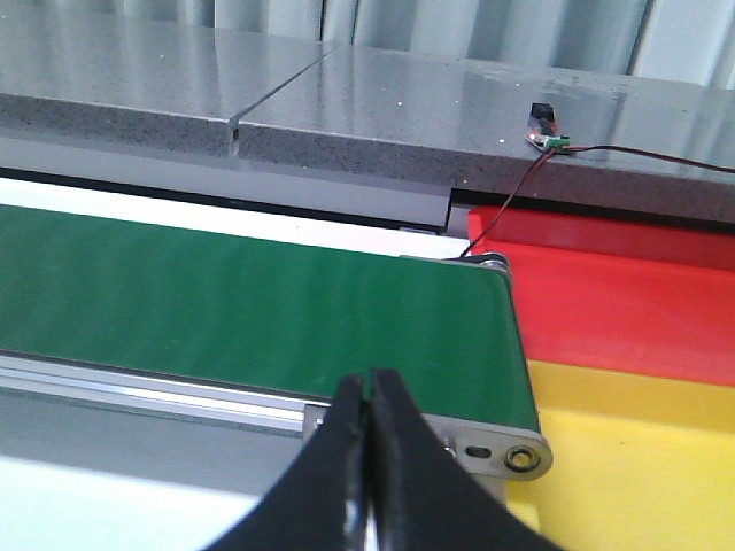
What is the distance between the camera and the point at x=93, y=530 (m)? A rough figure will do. 0.27
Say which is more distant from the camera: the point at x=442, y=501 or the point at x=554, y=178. point at x=554, y=178
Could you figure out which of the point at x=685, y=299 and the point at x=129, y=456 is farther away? point at x=685, y=299
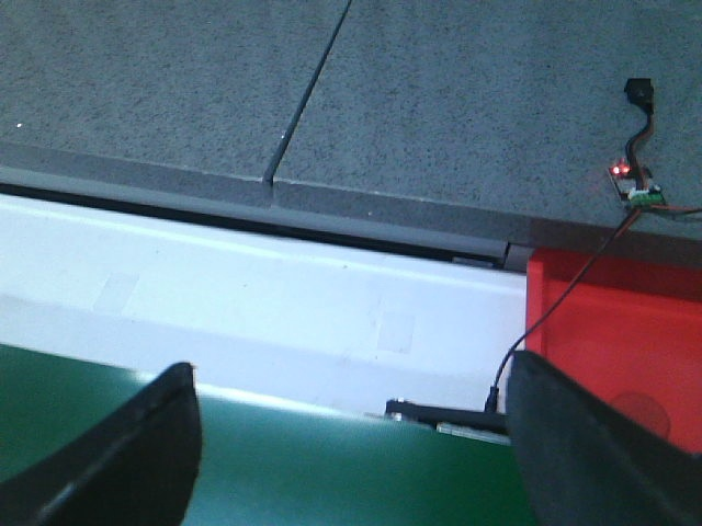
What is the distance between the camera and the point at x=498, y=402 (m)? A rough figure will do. 0.44
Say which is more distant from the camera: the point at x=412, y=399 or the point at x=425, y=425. point at x=412, y=399
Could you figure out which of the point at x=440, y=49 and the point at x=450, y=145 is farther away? point at x=440, y=49
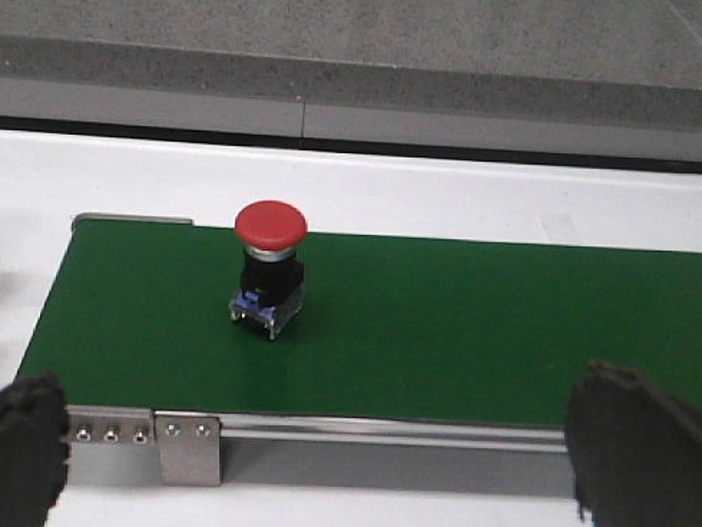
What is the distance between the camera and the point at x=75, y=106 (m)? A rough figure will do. 0.62
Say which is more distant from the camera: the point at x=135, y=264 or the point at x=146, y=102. point at x=146, y=102
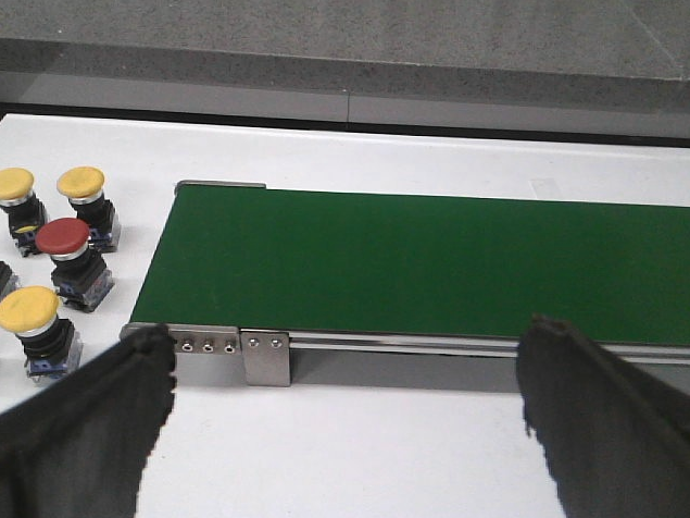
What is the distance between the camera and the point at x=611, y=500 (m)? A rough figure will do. 0.08
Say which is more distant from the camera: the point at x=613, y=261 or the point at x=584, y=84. point at x=584, y=84
